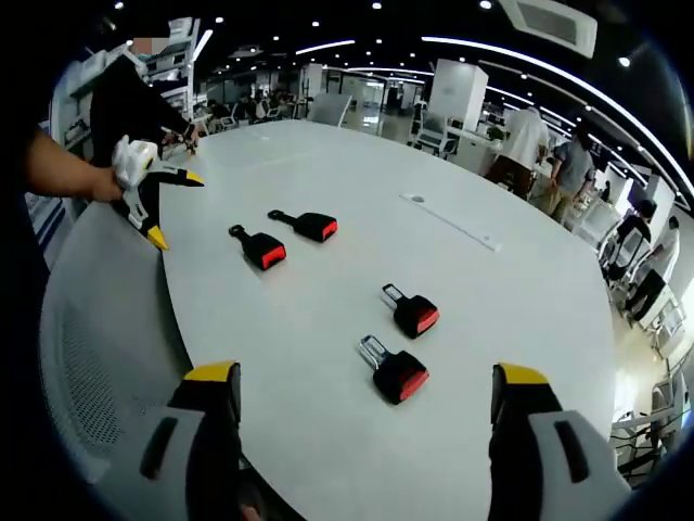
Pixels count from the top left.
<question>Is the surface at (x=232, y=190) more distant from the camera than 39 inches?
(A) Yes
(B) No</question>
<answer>B</answer>
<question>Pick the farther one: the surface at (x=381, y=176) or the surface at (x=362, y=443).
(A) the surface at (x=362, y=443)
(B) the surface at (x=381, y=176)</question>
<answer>B</answer>
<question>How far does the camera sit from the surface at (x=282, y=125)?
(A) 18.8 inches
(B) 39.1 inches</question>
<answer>B</answer>
